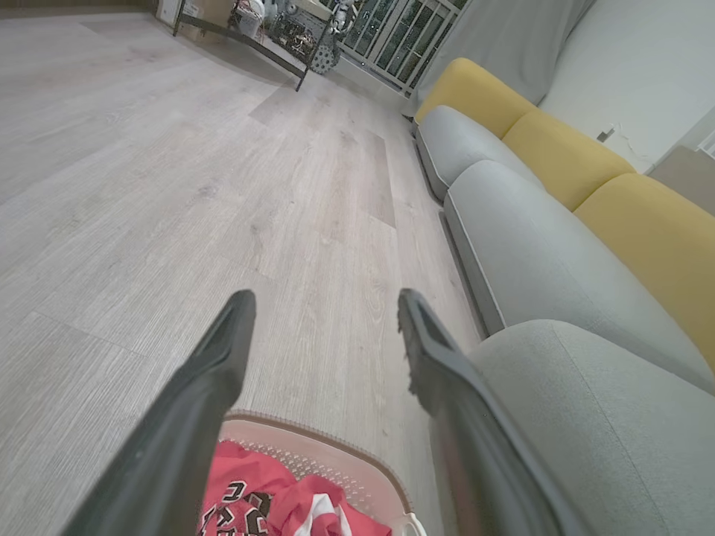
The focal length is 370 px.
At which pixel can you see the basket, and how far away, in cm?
(338,455), 48.3 cm

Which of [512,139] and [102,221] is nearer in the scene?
[102,221]

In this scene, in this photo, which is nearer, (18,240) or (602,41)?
(18,240)

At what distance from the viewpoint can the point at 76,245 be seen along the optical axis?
2.097 feet

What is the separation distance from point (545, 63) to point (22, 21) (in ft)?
11.933

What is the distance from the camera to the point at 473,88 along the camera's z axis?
2715 millimetres

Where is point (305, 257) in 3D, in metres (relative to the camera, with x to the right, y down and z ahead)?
(-0.146, -0.031, 1.002)

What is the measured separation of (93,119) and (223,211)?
17.72 inches

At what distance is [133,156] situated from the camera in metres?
0.912

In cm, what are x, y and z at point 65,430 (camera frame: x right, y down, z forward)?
(-38.0, 21.3, 44.5)

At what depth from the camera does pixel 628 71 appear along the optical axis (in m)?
2.427

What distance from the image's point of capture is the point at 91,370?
51.2 cm

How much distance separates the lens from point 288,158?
1.407m

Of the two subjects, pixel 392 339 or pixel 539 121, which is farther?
pixel 539 121

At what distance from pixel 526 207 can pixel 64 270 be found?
1354mm

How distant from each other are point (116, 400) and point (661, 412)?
79.9 centimetres

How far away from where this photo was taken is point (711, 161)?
1.653m

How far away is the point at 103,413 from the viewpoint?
1.581 feet
